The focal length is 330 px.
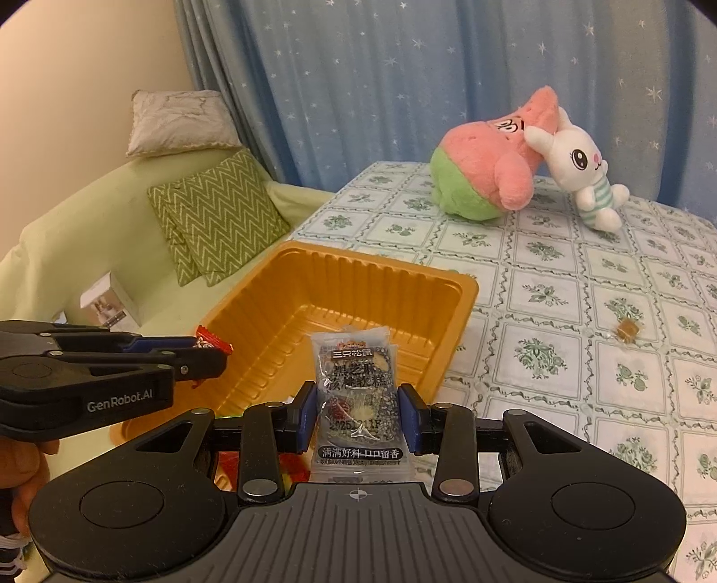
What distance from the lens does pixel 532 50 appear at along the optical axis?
47.8 cm

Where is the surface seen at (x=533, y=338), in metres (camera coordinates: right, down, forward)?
(0.173, 0.028, 0.296)

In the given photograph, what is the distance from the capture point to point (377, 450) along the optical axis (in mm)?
123

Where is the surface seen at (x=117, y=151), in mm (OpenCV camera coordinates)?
(-980, -648, 994)

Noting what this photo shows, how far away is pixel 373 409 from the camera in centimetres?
13.3

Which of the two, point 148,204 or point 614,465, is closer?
point 614,465

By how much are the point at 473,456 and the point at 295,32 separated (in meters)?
1.233

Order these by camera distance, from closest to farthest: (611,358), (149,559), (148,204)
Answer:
(149,559), (611,358), (148,204)

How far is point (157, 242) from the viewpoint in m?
1.043

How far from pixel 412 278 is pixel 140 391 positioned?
0.777 feet

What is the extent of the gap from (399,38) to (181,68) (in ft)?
3.596

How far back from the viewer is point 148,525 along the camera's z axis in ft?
0.132

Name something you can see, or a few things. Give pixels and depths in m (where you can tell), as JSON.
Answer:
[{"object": "red packet", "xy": [215, 343]}, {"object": "small brown candy", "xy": [628, 331], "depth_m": 0.261}, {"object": "pink-and-green plush", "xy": [489, 171], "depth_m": 0.379}, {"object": "white rabbit plush", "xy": [583, 175], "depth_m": 0.355}, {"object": "patterned tablecloth", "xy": [560, 292], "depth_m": 0.329}, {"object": "orange plastic tray", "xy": [359, 274], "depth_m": 0.326}]

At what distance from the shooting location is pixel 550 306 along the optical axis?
0.318 m

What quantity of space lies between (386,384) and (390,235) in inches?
13.73

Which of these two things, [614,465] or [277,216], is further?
[277,216]

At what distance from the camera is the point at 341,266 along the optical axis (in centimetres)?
33.3

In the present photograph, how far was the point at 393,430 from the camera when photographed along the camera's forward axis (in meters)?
0.128
